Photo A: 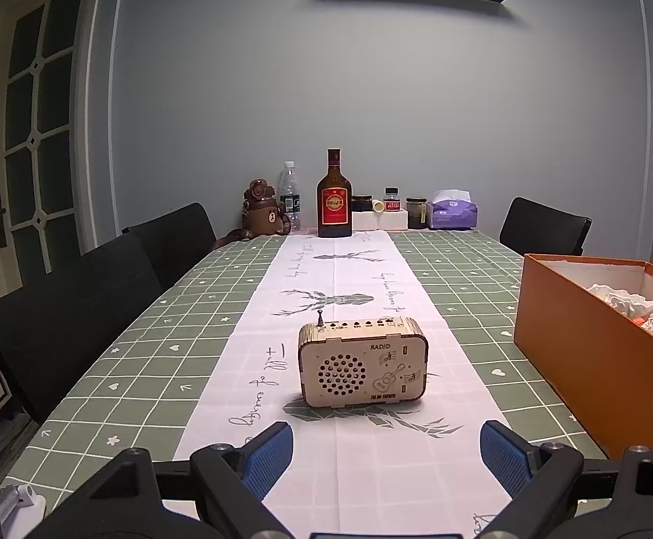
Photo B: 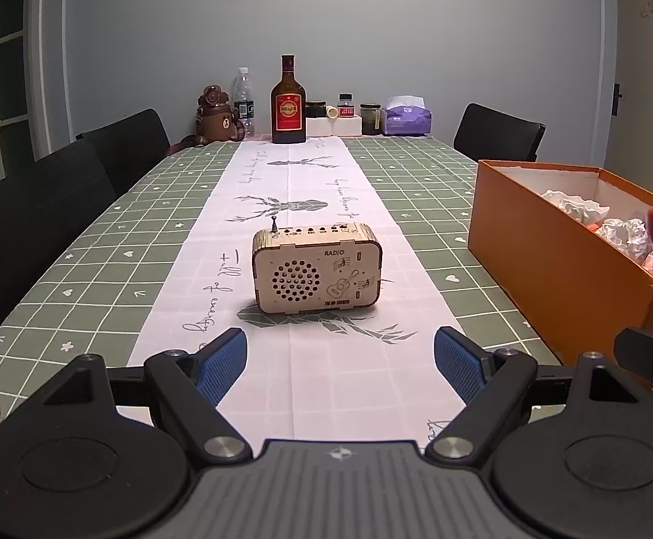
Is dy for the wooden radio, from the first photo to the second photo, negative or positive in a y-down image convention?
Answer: negative
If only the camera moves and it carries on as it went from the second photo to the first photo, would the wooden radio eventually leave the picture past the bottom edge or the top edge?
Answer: the bottom edge
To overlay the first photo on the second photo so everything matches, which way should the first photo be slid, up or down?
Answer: up
